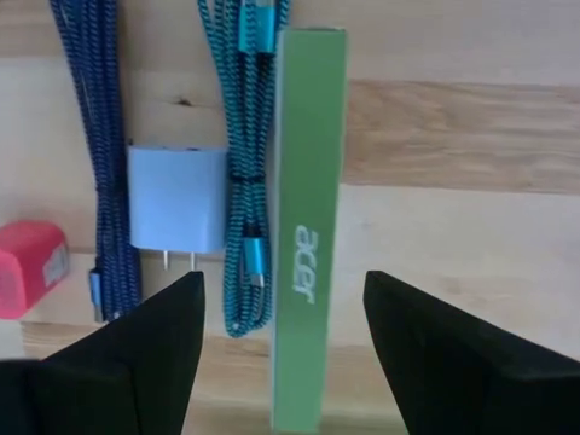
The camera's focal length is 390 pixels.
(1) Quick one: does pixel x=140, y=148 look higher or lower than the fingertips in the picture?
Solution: higher
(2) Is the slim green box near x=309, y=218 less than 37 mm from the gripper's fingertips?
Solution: yes
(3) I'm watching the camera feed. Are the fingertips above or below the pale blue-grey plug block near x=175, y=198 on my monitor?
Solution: below
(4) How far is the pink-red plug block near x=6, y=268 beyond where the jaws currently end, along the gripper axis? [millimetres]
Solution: 53 mm
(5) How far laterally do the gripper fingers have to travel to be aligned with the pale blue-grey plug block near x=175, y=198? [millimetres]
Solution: left by 42 mm
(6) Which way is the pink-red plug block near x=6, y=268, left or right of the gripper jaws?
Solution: left
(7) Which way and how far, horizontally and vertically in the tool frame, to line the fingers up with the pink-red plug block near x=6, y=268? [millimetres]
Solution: left by 116 mm, then down by 21 mm
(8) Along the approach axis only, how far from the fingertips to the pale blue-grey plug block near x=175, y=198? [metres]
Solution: 0.060 m
